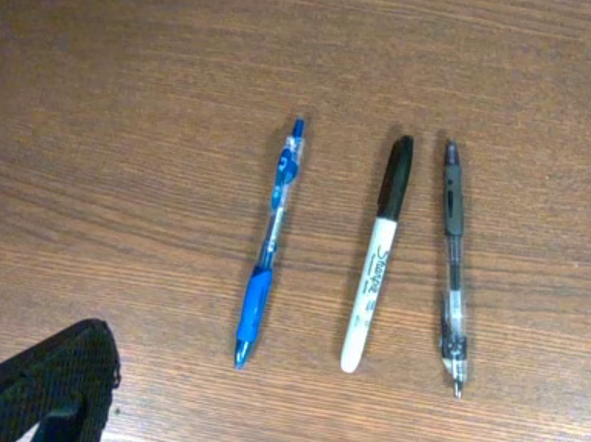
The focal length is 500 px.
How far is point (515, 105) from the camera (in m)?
0.303
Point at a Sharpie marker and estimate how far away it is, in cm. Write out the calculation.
Location: (399, 161)
Opposite edges: (349, 372), (406, 137)
Apparent size = sqrt((406 - 349)^2 + (372 - 137)^2) = 242 px
Physical size ≈ 13.6 cm
Distance from the camera = focal length * physical size / apparent size = 500 * 13.6 / 242 = 28.1 cm
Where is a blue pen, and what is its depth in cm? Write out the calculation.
Location: (260, 284)
Opposite edges: (238, 367), (300, 119)
Apparent size = sqrt((300 - 238)^2 + (367 - 119)^2) = 256 px
Physical size ≈ 14.4 cm
Distance from the camera = focal length * physical size / apparent size = 500 * 14.4 / 256 = 28.1 cm
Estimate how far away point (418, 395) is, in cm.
27.8
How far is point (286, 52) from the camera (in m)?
0.308
